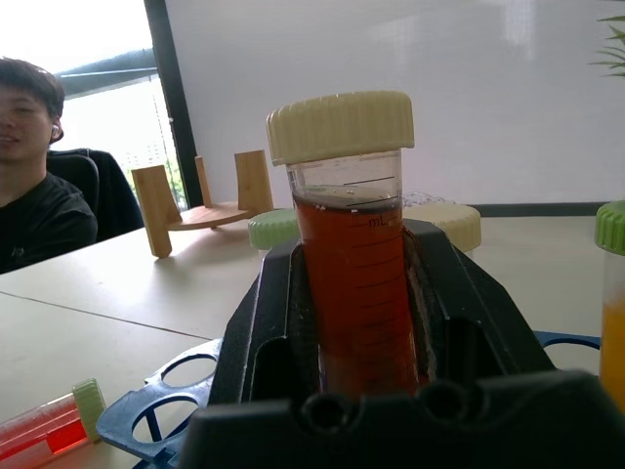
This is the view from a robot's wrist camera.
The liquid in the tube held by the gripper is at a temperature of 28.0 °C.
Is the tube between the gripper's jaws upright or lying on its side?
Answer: The tube is upright.
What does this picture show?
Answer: A black gripper holds a capped tube of reddish liquid above a pale table, with other tubes, a blue rack, a wooden stand and a seated person around it.
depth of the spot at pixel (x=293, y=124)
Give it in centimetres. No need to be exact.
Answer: approximately 7 cm
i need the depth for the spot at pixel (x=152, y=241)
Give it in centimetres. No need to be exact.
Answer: approximately 61 cm
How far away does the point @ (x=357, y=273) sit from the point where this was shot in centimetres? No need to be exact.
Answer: approximately 8 cm
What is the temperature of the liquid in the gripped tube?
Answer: 28.0 °C
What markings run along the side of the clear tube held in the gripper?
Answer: It has dark graduation lines printed along its side.
